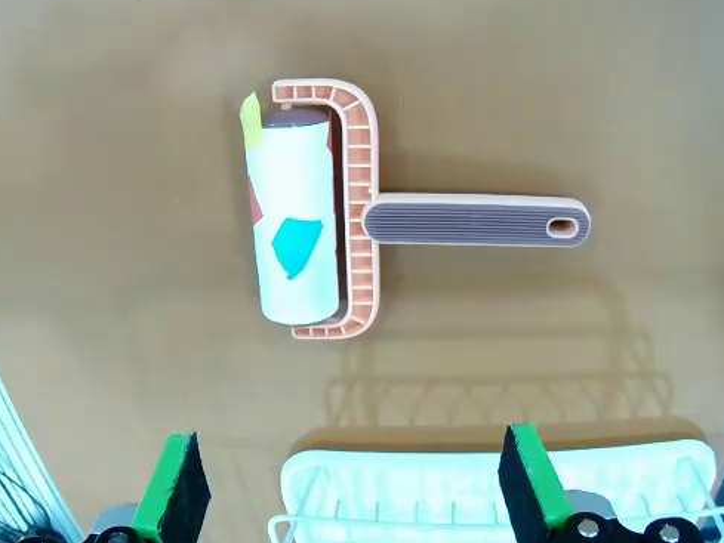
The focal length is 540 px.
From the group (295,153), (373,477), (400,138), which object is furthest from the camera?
(373,477)

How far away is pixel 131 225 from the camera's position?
311 mm

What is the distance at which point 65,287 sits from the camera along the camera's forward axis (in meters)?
0.338

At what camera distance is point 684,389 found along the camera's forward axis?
30.0cm

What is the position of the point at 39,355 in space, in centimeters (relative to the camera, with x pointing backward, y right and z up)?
(-36.8, -25.4, -6.5)

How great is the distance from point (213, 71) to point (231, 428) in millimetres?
241

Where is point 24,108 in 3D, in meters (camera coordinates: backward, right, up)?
(-0.287, -0.215, 0.107)

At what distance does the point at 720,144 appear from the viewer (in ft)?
0.791

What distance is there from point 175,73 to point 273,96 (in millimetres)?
64

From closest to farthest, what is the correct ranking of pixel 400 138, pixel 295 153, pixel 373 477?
pixel 295 153 < pixel 400 138 < pixel 373 477

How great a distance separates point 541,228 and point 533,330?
0.256 feet

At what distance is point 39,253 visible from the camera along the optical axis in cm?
32.9

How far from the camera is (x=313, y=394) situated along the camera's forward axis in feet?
1.121

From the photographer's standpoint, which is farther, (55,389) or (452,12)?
(55,389)

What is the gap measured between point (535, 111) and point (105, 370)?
0.335m

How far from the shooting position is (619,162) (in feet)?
0.840

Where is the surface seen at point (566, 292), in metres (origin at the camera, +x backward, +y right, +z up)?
(-0.289, 0.115, -0.011)

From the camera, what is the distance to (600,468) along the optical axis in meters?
0.325

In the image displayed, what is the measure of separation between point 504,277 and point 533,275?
0.017 meters

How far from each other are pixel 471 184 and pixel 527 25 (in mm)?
87

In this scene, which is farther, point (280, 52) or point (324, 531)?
point (324, 531)

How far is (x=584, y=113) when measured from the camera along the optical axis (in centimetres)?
24.9

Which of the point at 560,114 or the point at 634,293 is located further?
the point at 634,293
